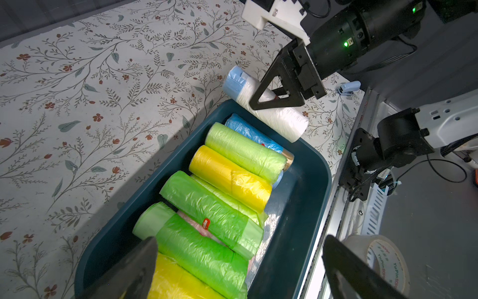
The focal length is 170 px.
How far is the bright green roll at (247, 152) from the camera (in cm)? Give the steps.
Real size ≈ 13.0 cm
Opposite edges: (209, 130), (280, 171)
Size in the image = √((280 - 209)² + (171 - 130)²) = 82 px
Depth = focal length × real size / size in the image = 170 × 13.0 / 82 = 27.0 cm
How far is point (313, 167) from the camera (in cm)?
34.0
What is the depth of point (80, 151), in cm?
28.9
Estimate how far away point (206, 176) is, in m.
0.251
